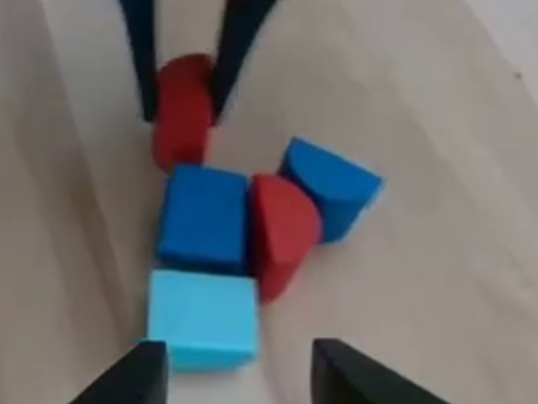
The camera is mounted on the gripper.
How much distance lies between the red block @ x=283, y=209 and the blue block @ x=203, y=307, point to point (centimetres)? Estimated: 4.5 centimetres.
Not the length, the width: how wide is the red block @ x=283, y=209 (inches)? 0.9 inches
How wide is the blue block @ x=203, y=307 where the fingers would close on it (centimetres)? 3.6 centimetres, roughly.
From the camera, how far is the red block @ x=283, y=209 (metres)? Maybe 0.228 metres.
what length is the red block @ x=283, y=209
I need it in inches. Around 1.5 inches, longest side.
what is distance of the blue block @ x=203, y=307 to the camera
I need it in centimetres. About 21.6 centimetres from the camera.
